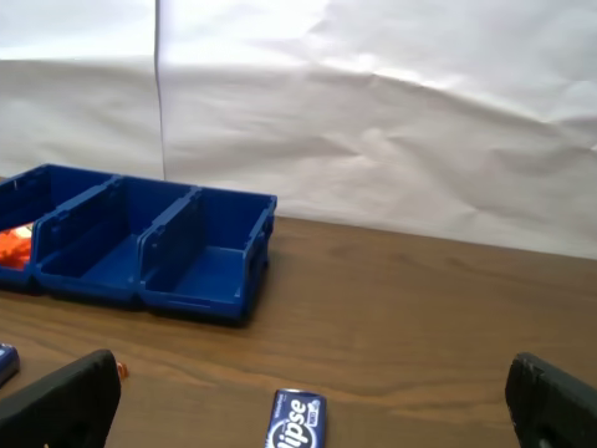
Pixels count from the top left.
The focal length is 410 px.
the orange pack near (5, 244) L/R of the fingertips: left
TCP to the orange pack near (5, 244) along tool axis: 267 mm
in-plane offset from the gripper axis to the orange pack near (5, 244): 316 mm to the left, 132 mm down
